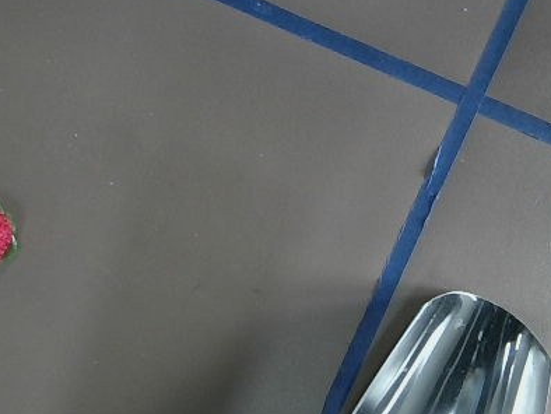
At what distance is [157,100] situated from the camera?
348 mm

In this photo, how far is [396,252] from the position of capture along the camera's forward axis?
0.336 metres

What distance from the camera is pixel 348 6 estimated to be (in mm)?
336

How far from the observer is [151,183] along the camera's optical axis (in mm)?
349

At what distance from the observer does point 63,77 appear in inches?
13.89

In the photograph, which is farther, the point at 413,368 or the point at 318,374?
the point at 318,374

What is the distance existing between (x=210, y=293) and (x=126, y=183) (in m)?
0.074

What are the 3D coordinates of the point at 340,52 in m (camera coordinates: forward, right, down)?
(0.337, 0.034, -0.081)

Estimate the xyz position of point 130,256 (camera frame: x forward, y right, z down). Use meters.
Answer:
(0.351, -0.078, 0.027)

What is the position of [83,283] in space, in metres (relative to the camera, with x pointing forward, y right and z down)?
(0.354, -0.104, 0.041)

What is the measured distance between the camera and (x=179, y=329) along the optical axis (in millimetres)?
349

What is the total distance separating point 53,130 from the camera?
35.4cm

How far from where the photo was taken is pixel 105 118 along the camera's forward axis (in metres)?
0.351

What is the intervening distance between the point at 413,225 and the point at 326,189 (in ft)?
0.161

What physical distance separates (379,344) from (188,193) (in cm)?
12.9

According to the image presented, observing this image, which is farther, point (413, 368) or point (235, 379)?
point (235, 379)

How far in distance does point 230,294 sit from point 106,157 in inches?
3.89

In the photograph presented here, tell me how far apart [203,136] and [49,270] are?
11.1 centimetres

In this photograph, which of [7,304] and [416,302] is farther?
[7,304]

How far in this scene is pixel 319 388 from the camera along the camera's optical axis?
34.2 centimetres

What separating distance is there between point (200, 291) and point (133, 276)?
3.7 centimetres
